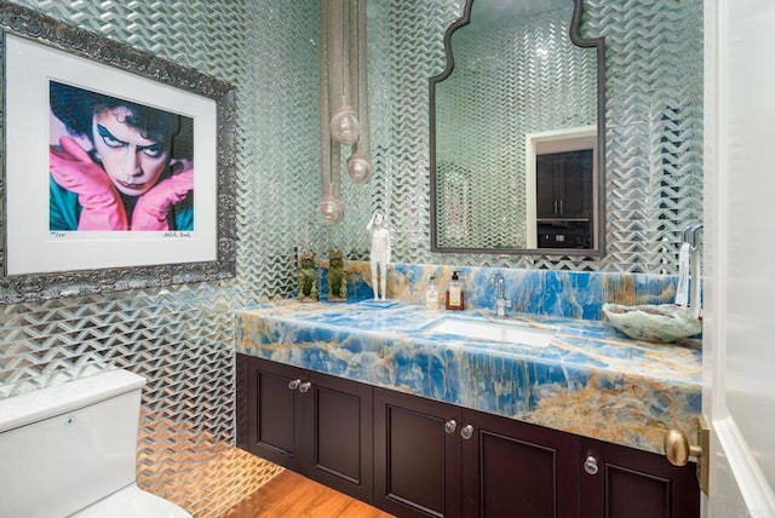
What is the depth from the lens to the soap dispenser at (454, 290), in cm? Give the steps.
Edge pixels: (455, 270), (454, 310)
Physical span across the view ~ 19.2 cm
Span in pixels = sqrt((455 - 454)**2 + (310 - 270)**2) = 40 px
Focal length ~ 410 px
Distance = focal length * physical span / span in pixels = 410 * 19.2 / 40 = 196.8 cm
